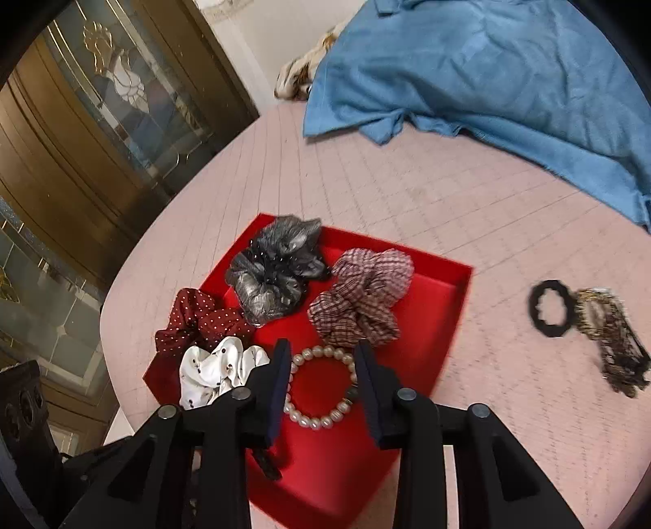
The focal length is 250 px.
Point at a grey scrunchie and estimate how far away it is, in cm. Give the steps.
Pixel: (276, 268)
Endpoints: (241, 306), (321, 227)
Size in the image = sqrt((321 - 241)^2 + (306 - 227)^2) = 112 px
Physical size ≈ 9.7 cm
Depth = focal length * physical size / size in the image = 250 * 9.7 / 112 = 21.7 cm
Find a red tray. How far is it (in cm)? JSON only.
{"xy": [440, 293], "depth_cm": 19.8}
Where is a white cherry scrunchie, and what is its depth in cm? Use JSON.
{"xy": [215, 370], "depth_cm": 16.8}
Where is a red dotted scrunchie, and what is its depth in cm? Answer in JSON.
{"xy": [199, 321], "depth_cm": 21.1}
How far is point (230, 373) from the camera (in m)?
0.175
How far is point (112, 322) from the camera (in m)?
0.361
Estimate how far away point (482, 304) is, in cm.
18.3
